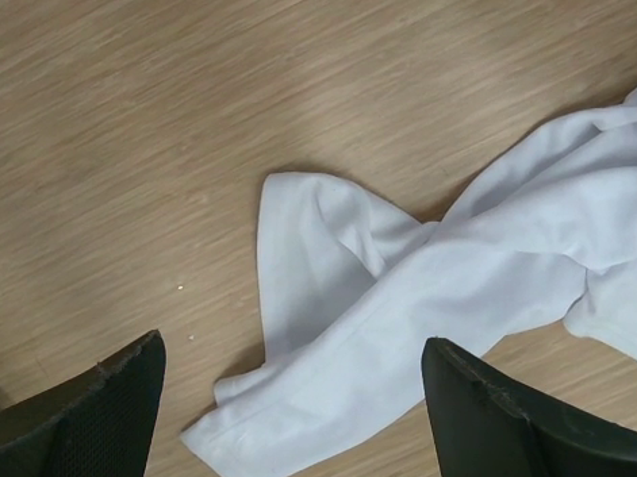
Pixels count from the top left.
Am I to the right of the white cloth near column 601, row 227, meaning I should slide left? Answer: No.
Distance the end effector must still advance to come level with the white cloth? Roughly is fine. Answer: 146 millimeters.
